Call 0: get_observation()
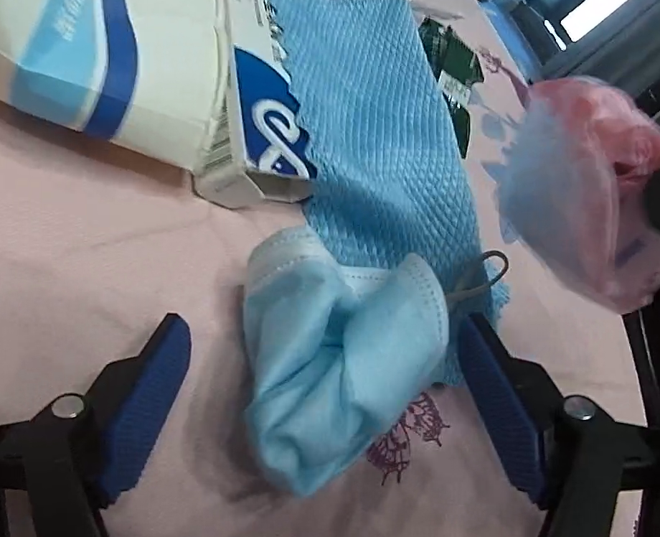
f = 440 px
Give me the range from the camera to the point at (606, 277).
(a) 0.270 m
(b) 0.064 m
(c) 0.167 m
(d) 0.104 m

(d)

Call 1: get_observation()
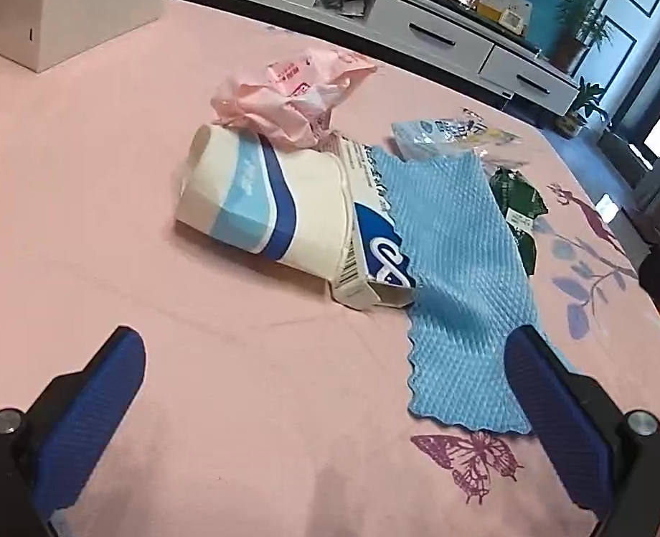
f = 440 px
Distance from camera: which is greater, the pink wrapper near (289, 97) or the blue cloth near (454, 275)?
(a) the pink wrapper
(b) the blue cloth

(b)

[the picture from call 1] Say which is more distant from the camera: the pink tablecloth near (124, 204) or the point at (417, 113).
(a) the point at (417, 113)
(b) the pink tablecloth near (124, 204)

(a)

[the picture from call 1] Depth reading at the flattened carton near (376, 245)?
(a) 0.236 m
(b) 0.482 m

(a)

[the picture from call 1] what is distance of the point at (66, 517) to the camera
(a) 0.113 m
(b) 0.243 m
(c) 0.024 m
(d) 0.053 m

(a)

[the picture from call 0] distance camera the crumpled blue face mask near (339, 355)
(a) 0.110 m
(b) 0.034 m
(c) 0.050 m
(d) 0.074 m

(a)

